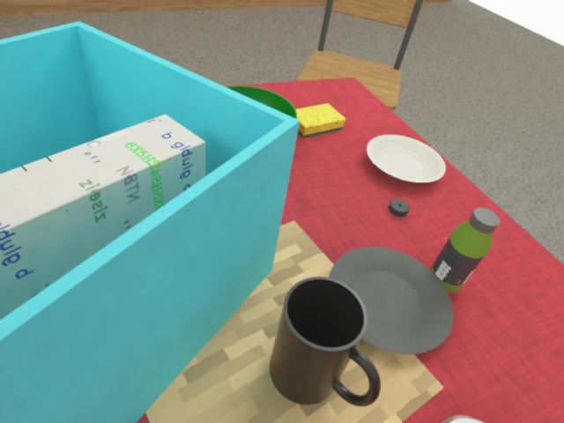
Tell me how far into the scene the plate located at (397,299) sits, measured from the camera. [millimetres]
496 millimetres
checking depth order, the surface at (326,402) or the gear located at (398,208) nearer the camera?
The surface at (326,402)
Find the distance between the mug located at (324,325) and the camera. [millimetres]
415 millimetres
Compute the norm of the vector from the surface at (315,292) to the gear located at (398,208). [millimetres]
289 millimetres
